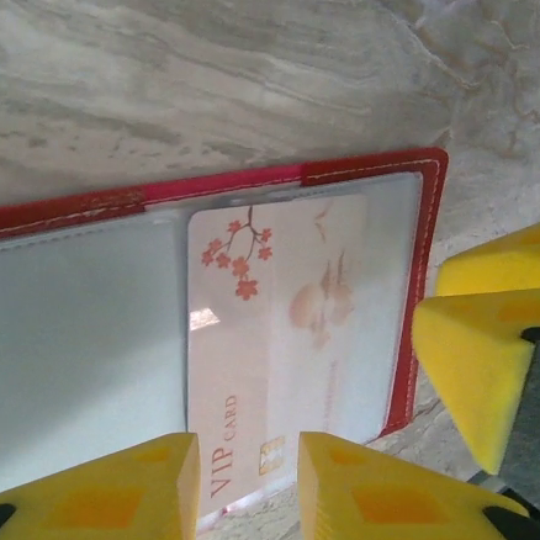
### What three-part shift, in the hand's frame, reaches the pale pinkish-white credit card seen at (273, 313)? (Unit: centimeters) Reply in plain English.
The hand-frame displacement from the fingertips to the pale pinkish-white credit card seen at (273, 313) is 0.7 cm to the right, 0.6 cm up and 4.6 cm forward.

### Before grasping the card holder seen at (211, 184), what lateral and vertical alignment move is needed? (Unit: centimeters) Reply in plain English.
Centering the claw on the card holder seen at (211, 184) means moving it 0.9 cm to the left and 4.3 cm up.

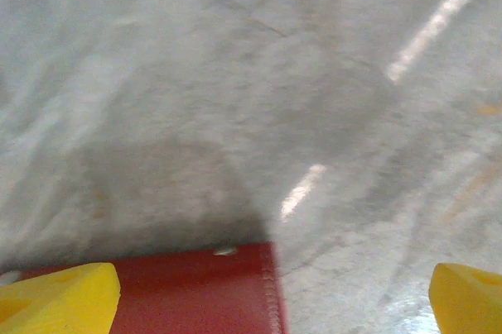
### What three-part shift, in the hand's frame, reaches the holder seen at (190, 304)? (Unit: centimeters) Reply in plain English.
The hand-frame displacement from the fingertips to the holder seen at (190, 304) is 2.7 cm to the left, 1.6 cm down and 0.5 cm forward.

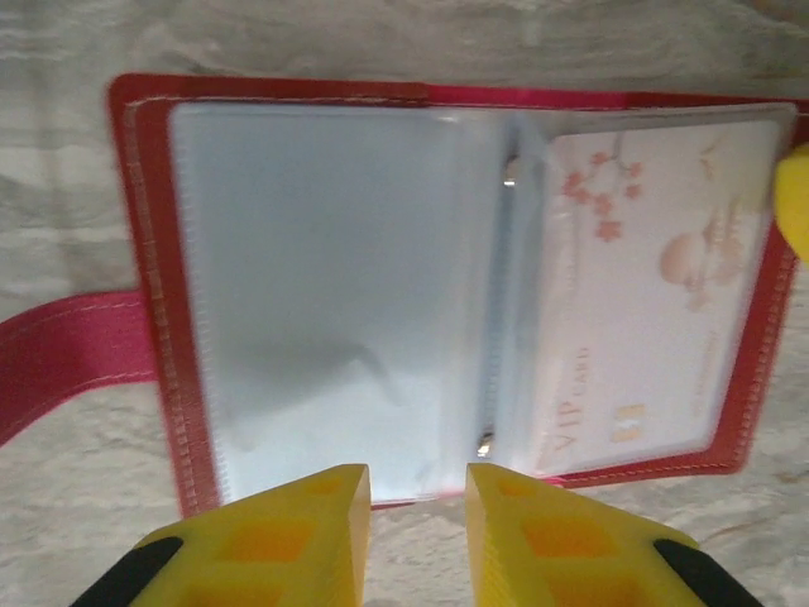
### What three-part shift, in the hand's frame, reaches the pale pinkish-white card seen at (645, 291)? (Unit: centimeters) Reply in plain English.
The hand-frame displacement from the fingertips to the pale pinkish-white card seen at (645, 291) is 5.5 cm to the right, 2.3 cm up and 4.0 cm forward.

